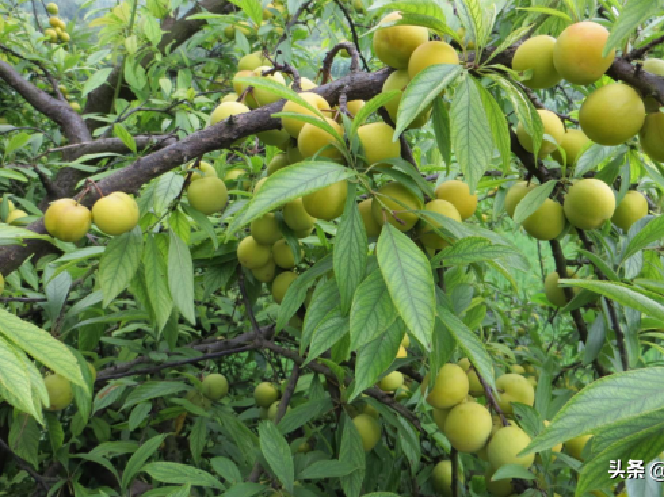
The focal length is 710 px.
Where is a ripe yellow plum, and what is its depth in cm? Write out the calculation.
Location: (611, 114)
Edge pixels: (582, 127), (641, 100)
Apparent span = sqrt((641 - 582)^2 + (127 - 100)^2) = 65 px
Physical span ≈ 4.3 cm
Depth = focal length * physical span / apparent span = 710 * 4.3 / 65 = 47.0 cm
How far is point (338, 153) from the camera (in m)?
0.518
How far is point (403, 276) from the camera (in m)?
0.432
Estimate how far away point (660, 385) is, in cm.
37.6
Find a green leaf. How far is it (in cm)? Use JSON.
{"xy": [622, 401], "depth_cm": 36.8}
